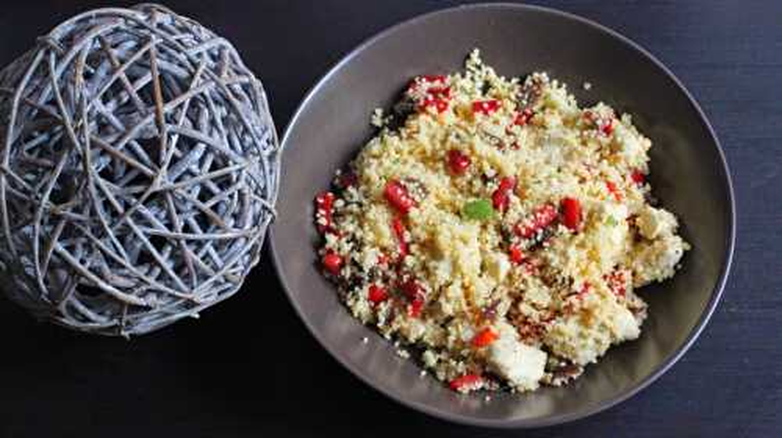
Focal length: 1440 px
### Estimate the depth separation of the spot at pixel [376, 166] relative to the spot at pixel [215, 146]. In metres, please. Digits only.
0.111

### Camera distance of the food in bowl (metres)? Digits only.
0.664

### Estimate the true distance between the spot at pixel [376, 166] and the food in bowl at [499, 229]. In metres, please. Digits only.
0.066

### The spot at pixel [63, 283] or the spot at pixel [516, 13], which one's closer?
spot at pixel [63, 283]

